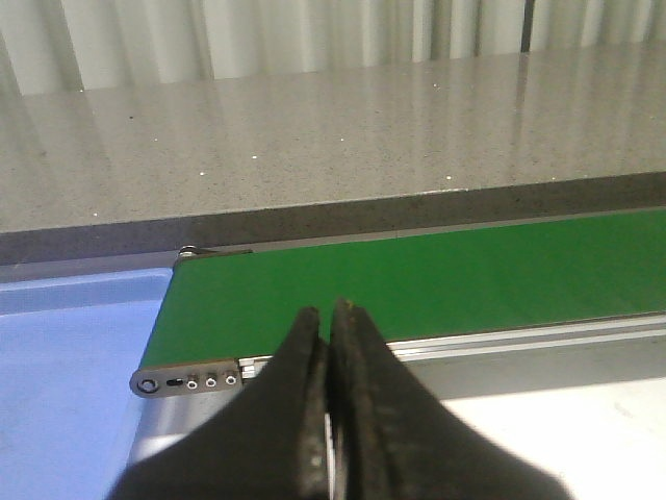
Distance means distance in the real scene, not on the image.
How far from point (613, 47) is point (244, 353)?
3.489 feet

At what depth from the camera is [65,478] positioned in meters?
0.38

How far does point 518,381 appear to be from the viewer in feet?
1.41

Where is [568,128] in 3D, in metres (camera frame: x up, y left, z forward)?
(0.128, -0.307, 0.673)

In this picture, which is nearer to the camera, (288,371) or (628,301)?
(288,371)

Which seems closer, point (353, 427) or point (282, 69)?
point (353, 427)

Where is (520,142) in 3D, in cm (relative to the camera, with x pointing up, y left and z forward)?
(10.6, -23.5, 64.5)

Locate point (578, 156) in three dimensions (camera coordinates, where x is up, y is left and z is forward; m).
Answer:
(0.080, -0.280, 0.590)

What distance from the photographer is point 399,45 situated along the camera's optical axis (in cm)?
109.7

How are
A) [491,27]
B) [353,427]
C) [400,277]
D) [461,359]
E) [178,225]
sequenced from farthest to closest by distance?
[491,27]
[178,225]
[400,277]
[461,359]
[353,427]

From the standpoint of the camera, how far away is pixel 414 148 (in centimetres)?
65.4

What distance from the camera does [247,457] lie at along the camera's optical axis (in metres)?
0.06

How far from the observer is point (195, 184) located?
0.60m

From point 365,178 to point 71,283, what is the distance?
34.2 centimetres

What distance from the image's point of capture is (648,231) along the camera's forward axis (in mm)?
484

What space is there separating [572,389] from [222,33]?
0.93 m

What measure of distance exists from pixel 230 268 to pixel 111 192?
21.6 centimetres

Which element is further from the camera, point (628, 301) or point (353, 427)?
point (628, 301)

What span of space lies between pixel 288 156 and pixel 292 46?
0.51 metres

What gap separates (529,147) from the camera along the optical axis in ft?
2.05

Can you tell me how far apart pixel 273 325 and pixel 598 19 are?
104.4cm

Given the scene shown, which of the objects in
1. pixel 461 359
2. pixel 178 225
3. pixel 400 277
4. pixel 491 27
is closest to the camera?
pixel 461 359

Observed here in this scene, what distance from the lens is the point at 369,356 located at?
0.09 m
